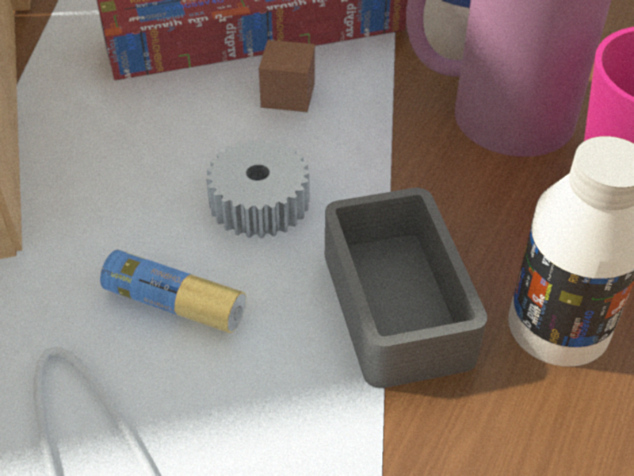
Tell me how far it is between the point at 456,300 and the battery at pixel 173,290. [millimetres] 135 mm
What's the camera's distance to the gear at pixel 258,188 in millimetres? 472 mm
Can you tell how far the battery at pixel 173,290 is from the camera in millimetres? 428 mm
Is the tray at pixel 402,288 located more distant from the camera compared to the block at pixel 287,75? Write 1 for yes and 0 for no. 0
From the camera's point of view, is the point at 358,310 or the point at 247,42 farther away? the point at 247,42
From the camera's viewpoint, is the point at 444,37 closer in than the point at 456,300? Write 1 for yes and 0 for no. 0
